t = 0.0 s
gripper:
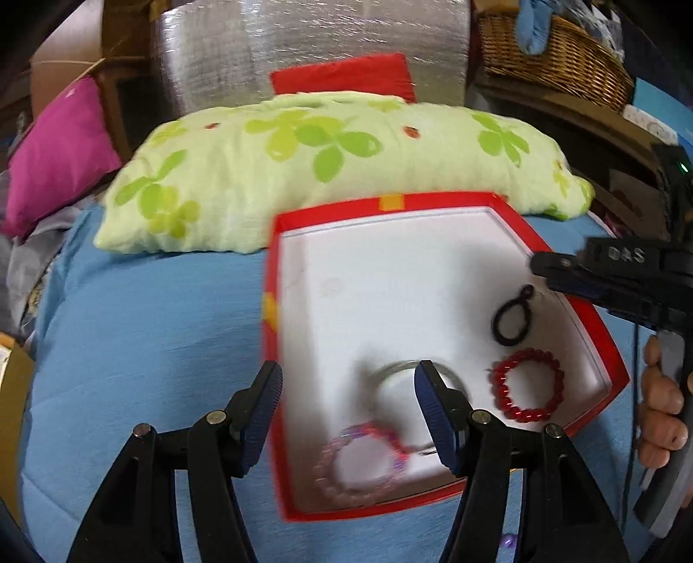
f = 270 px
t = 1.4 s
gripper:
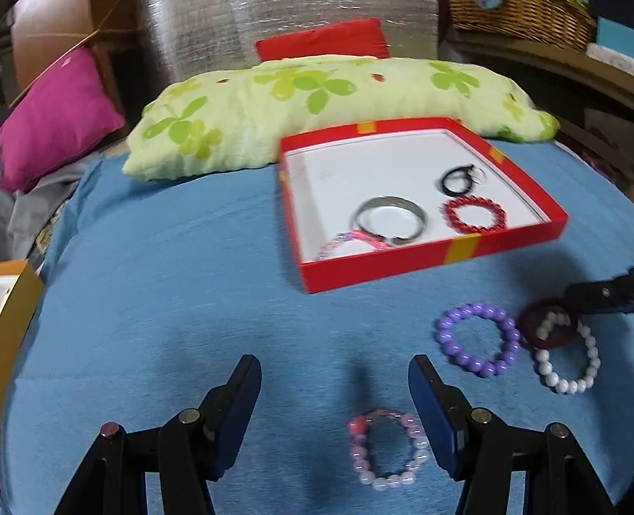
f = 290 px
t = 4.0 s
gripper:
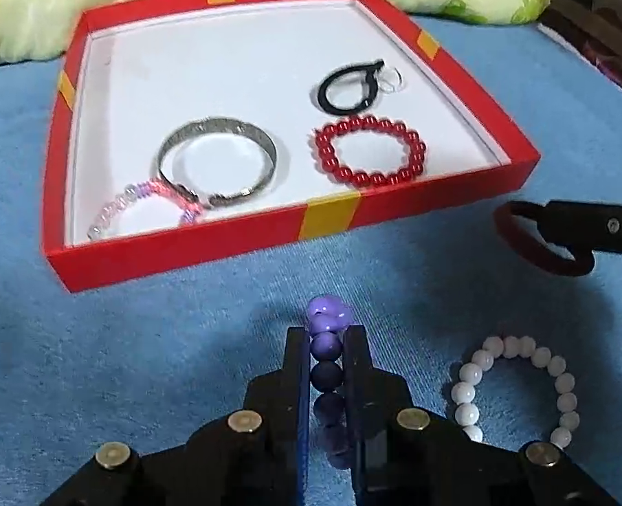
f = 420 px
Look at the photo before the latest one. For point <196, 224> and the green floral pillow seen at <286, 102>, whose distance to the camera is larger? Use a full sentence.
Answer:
Depth comparison of point <196, 224> and the green floral pillow seen at <286, 102>: the farther is the green floral pillow seen at <286, 102>.
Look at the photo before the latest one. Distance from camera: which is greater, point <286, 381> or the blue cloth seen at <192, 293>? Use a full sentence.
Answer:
Of point <286, 381> and the blue cloth seen at <192, 293>, the one sitting further away is the blue cloth seen at <192, 293>.
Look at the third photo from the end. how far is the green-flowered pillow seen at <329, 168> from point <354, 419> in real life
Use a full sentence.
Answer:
Going straight from point <354, 419> to the green-flowered pillow seen at <329, 168> covers 23.1 cm.
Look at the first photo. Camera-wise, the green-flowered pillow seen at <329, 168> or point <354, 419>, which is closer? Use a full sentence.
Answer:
Looking at the green-flowered pillow seen at <329, 168> and point <354, 419>, the camera sits closer to point <354, 419>.
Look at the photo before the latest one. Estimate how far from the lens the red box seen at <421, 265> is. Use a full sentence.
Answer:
The range from the camera to the red box seen at <421, 265> is 20.9 cm.
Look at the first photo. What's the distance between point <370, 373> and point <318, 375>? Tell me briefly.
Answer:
The distance separating point <370, 373> and point <318, 375> is roughly 3.4 cm.
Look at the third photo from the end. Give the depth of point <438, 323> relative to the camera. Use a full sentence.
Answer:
Relative to the camera, point <438, 323> sits at a depth of 19.4 cm.
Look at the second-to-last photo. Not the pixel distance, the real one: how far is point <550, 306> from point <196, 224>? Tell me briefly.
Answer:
The 3D distance between point <550, 306> and point <196, 224> comes to 35.7 cm.
